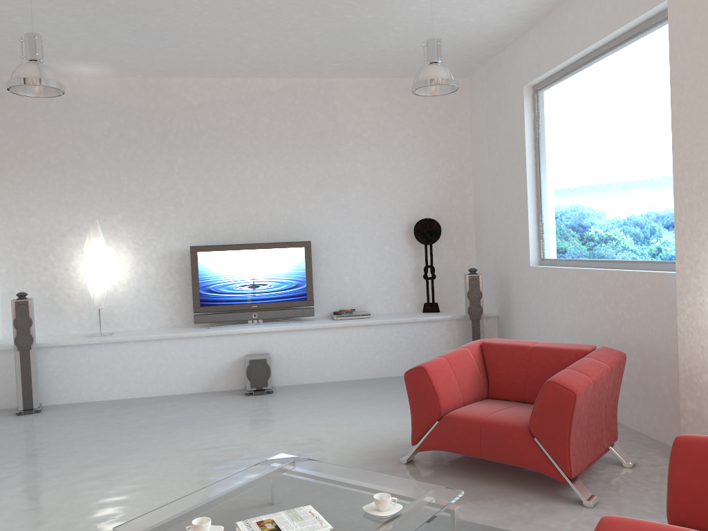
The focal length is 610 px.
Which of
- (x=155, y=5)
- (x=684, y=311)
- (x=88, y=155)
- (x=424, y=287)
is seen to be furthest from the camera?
(x=424, y=287)

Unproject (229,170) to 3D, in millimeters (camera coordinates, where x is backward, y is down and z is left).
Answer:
(-7131, -1106, 1443)

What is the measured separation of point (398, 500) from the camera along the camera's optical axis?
9.28 ft

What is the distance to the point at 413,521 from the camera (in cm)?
260

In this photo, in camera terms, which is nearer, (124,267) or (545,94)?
(545,94)

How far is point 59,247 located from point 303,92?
3.28 m

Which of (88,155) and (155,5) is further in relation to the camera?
(88,155)

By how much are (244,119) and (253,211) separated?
42.0 inches

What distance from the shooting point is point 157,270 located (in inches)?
276

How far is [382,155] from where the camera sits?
7435mm

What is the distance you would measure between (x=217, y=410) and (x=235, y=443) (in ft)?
3.59

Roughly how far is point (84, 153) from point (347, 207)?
3.03 m

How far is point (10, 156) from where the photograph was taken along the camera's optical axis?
673cm

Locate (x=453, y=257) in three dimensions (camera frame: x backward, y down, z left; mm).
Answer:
(-7618, -99, -1241)

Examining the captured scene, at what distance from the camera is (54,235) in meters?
6.82

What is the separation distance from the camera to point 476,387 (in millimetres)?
4249

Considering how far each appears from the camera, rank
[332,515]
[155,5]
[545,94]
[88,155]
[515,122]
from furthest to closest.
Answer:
[88,155], [515,122], [545,94], [155,5], [332,515]

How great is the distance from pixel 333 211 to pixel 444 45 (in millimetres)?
2245

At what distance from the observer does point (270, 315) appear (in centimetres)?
700

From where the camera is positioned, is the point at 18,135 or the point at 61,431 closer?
the point at 61,431

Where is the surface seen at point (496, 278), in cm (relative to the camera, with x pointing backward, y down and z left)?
(-704, 15, -164)

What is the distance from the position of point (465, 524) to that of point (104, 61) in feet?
18.5

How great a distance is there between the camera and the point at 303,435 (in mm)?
4863
